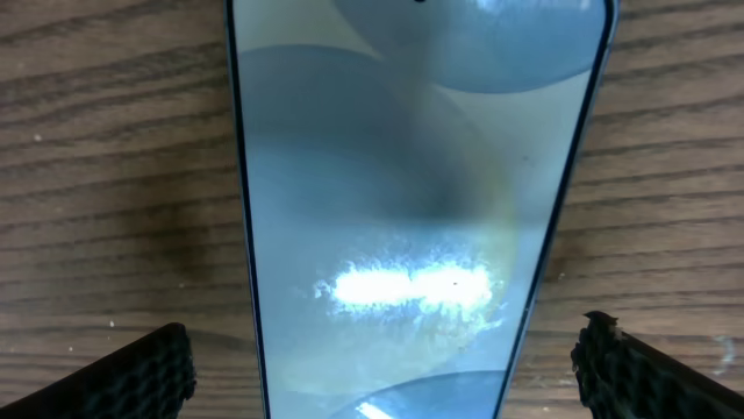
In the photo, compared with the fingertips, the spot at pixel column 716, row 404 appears lower.
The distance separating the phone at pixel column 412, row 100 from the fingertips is 60 millimeters.
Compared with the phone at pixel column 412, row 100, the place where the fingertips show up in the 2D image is lower.
